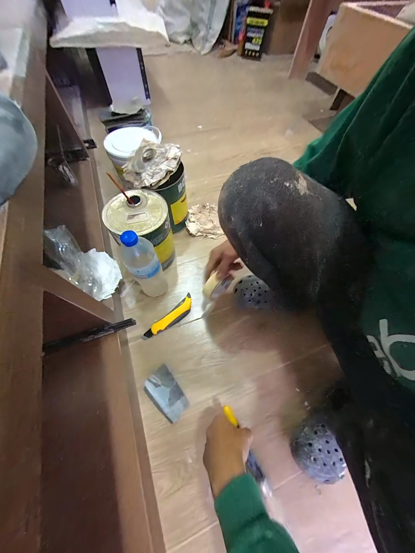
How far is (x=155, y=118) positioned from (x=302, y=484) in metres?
1.622

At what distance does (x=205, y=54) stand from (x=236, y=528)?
289.9 centimetres

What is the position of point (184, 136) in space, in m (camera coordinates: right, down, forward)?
(-0.147, -0.904, 1.171)

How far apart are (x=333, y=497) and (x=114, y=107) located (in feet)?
4.327

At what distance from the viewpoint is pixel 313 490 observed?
0.408 m

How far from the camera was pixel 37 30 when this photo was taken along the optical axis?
611mm

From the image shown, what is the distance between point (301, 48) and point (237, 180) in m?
2.114

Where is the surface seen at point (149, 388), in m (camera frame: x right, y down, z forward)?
(-0.145, 0.281, 0.455)

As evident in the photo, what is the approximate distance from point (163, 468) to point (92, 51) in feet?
5.288

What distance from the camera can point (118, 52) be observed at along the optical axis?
0.941 metres

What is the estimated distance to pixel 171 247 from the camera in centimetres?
66.1

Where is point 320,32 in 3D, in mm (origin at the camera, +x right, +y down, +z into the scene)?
(840, -1804, 1347)

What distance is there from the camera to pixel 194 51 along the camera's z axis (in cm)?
181.5

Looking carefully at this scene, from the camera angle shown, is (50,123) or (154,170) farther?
(50,123)

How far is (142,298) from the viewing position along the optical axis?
0.582m

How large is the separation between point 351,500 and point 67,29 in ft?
6.087

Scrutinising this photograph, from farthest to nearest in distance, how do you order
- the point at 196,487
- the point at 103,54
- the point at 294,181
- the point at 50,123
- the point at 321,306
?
the point at 103,54 > the point at 50,123 > the point at 321,306 > the point at 196,487 > the point at 294,181

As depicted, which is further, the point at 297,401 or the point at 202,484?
the point at 297,401

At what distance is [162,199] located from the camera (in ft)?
1.661

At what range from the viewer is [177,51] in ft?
5.647

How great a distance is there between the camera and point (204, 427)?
44.0 cm

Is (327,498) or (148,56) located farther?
(148,56)

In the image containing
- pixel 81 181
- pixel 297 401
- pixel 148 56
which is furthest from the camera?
pixel 148 56
